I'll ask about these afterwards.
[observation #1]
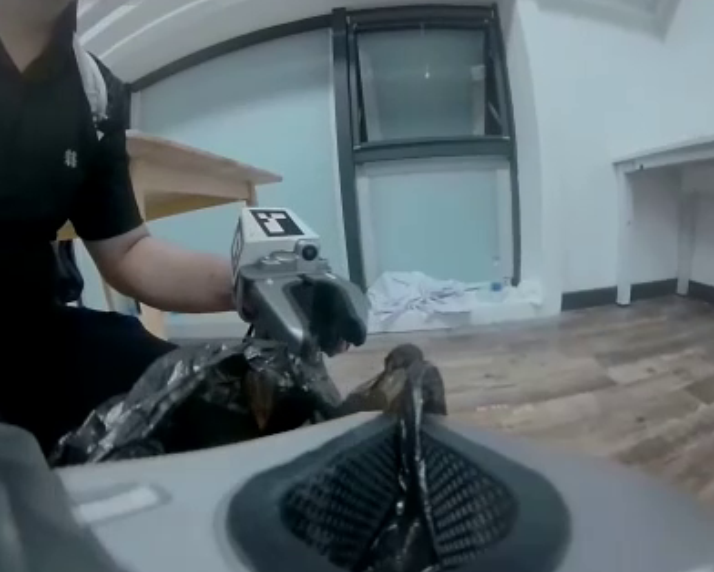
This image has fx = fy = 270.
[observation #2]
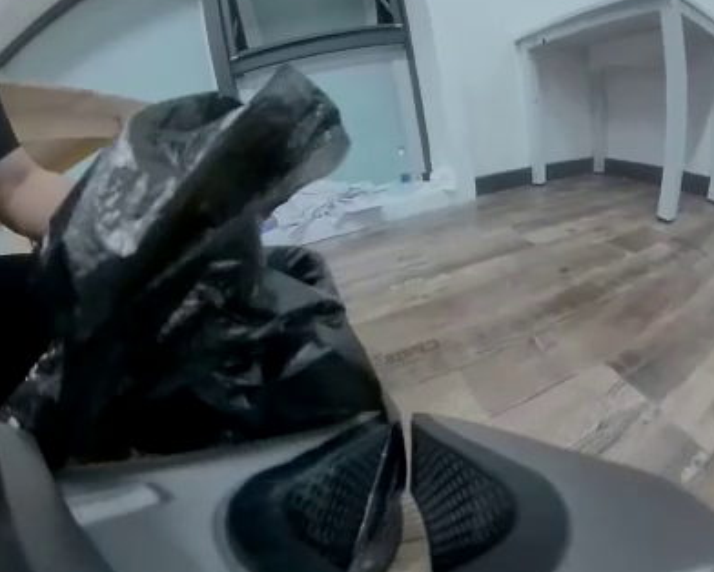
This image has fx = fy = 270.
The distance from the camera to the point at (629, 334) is 32 cm.
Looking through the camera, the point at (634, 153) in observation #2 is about 94 cm away.
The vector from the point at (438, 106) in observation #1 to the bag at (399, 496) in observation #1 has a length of 191 cm.
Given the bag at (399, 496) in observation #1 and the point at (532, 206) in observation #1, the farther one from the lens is the point at (532, 206) in observation #1.
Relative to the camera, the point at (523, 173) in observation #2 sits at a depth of 123 cm.
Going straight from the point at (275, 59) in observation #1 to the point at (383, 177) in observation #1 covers 109 cm.
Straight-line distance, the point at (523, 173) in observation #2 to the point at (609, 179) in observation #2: 54 cm.
